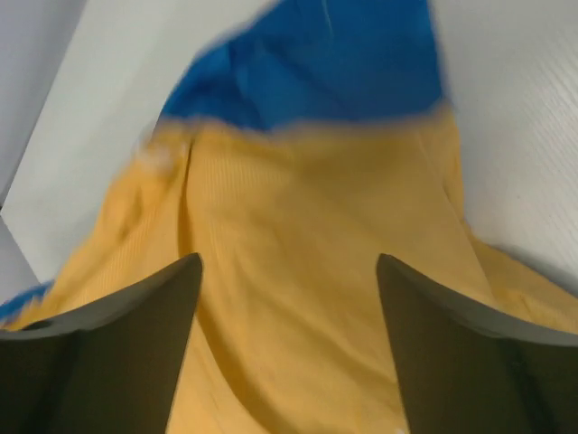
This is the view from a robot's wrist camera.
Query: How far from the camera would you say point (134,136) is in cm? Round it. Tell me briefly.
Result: The camera is 53 cm from point (134,136).
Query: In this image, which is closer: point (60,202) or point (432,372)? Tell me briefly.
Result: Going with point (432,372).
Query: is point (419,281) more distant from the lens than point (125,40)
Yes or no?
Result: no
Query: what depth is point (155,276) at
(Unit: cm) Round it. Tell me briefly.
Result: About 11 cm.
